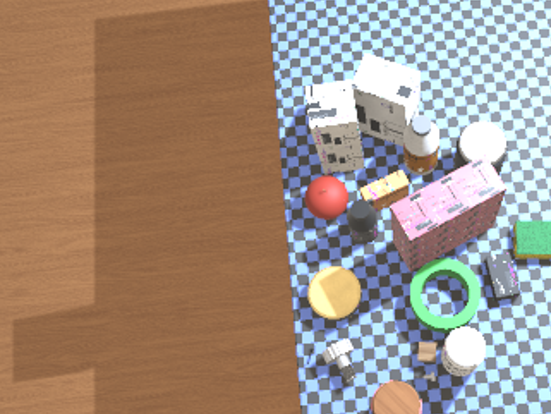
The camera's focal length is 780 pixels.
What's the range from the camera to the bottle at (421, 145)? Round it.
about 1.2 m
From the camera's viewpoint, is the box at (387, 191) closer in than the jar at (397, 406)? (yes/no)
no
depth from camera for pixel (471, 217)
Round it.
about 1.1 m
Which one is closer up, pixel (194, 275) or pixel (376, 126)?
pixel (376, 126)
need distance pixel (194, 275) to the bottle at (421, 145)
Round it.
about 1.1 m
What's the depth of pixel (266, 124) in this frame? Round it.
about 2.3 m
